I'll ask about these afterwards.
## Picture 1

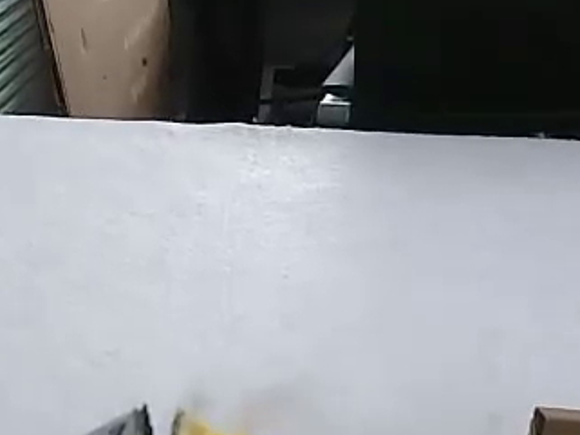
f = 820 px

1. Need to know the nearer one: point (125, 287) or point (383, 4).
Point (125, 287)
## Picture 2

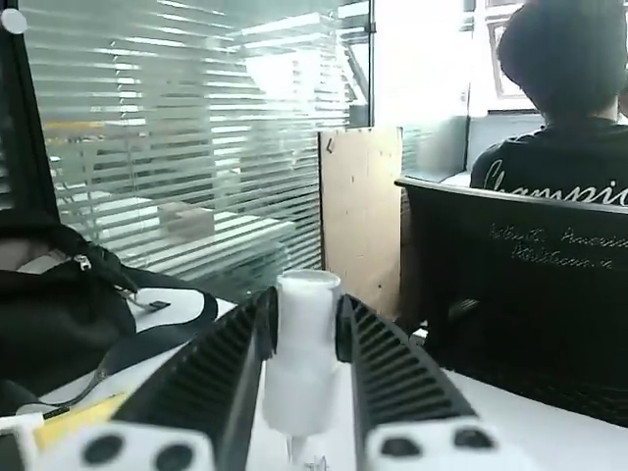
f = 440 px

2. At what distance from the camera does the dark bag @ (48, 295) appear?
Approximately 509 millimeters
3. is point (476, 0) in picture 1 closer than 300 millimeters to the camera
Nope
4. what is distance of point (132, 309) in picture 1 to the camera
Approximately 270 millimeters
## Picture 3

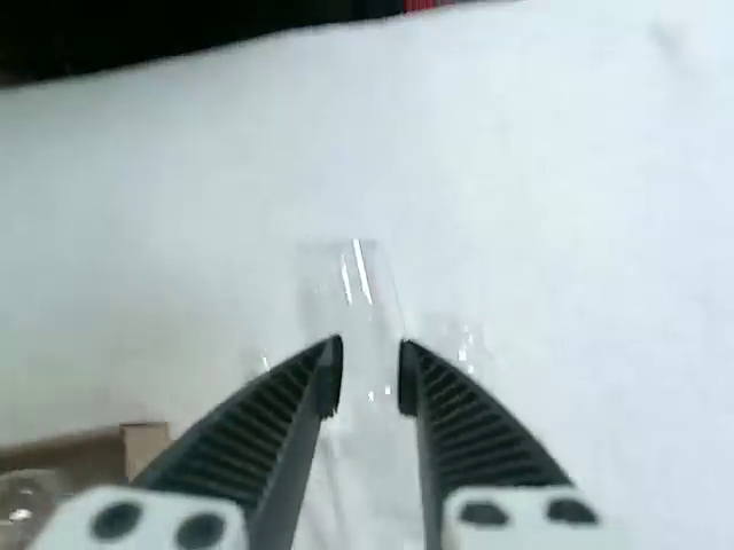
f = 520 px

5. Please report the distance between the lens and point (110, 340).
Approximately 305 millimeters
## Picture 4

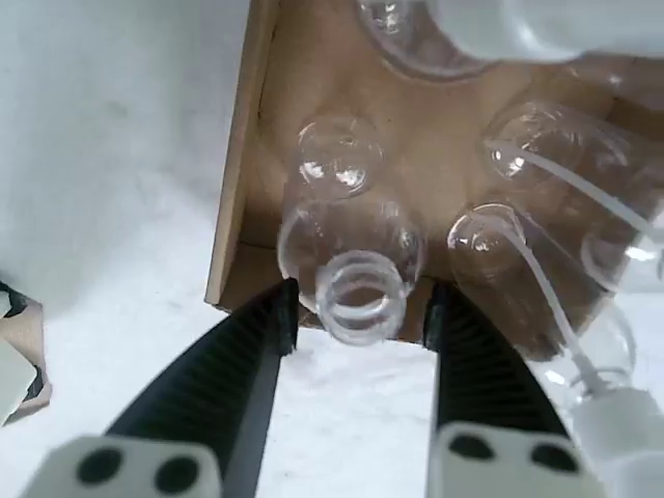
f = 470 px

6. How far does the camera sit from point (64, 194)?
Approximately 203 millimeters
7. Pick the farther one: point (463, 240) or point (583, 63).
Point (463, 240)
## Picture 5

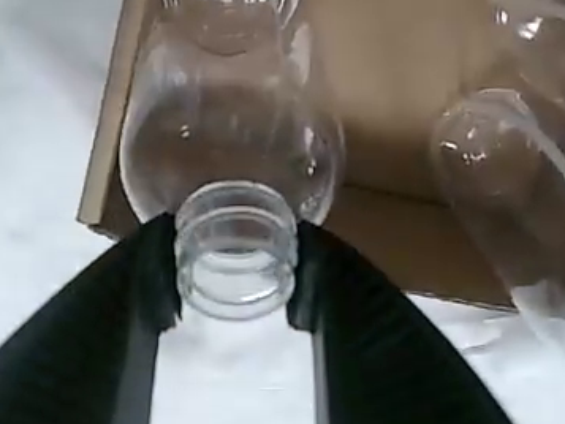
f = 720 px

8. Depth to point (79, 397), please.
Approximately 93 millimeters
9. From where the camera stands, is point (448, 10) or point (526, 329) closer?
Point (448, 10)
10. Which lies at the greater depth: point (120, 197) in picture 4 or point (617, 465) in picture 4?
Point (120, 197) in picture 4
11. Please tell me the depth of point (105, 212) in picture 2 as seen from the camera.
Approximately 724 millimeters
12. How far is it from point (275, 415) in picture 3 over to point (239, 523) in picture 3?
Approximately 31 millimeters
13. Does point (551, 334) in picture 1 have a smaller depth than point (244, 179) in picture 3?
Yep
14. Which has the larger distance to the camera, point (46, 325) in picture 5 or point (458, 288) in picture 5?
Point (458, 288) in picture 5
